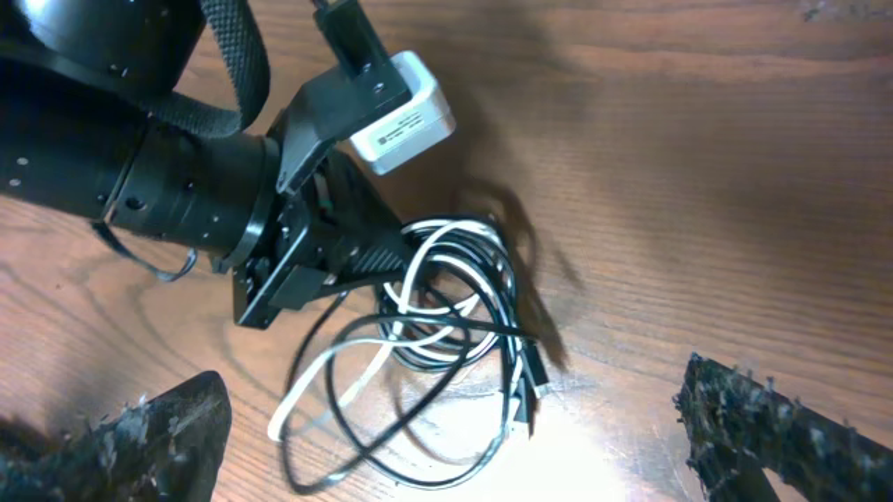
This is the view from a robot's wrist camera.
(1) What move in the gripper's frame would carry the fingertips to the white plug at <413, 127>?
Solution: left: 12 mm, then up: 40 mm, then forward: 113 mm
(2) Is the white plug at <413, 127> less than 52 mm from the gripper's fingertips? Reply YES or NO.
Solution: NO
